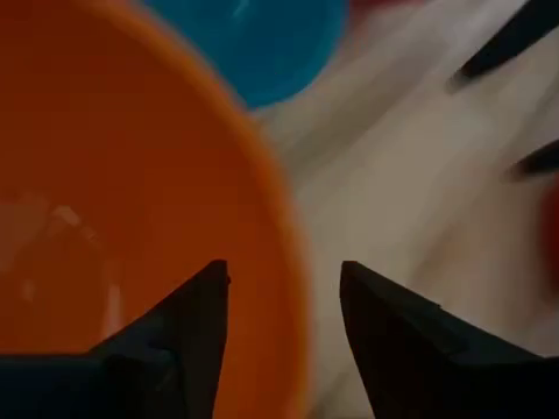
Query: Could you check which is nearer to the camera, the surface at (468, 153) or the surface at (184, 119)?
Result: The surface at (184, 119).
Query: Tell me the distance between the surface at (426, 50) and the surface at (510, 215).
Result: 173 mm.
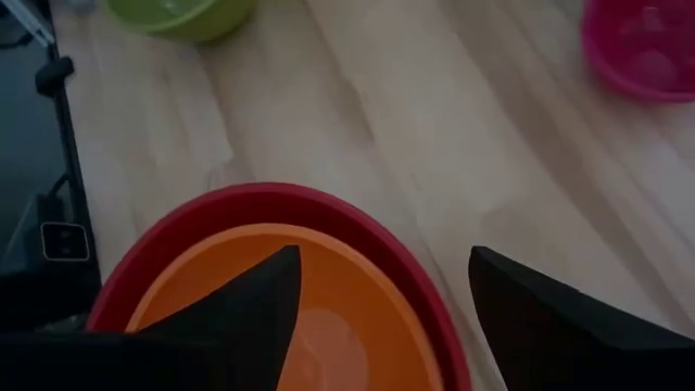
Query: Could you check which is nearer to the camera, the surface at (434, 300) or the surface at (67, 74)?
Result: The surface at (434, 300).
Query: Tell me the distance between the surface at (67, 74) and the surface at (213, 99).
Result: 248 mm.
